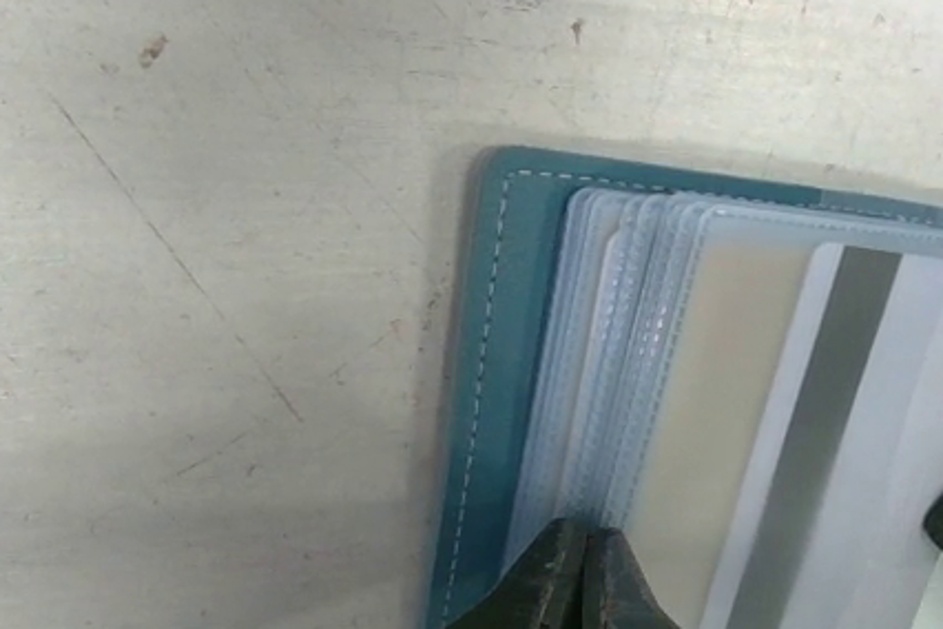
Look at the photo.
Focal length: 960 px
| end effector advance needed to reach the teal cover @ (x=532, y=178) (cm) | 3.3 |
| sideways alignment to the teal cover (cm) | 0.7 to the left |
